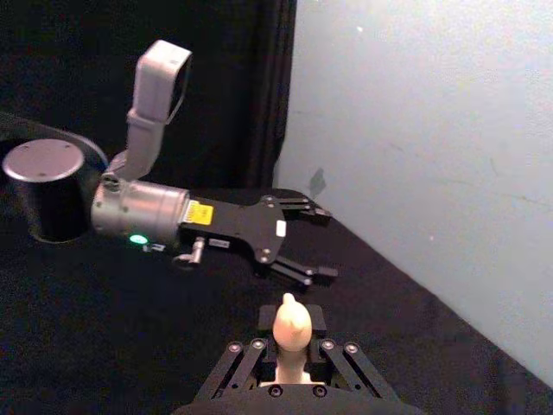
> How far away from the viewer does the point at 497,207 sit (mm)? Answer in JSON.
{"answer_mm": 415}
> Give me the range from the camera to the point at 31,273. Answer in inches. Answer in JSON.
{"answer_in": 15.8}
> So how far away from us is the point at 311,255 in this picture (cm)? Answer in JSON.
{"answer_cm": 56.1}
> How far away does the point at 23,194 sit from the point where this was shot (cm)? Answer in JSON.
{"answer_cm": 26.9}
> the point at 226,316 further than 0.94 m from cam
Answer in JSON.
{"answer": false}
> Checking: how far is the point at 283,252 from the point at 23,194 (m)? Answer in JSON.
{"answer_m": 0.374}
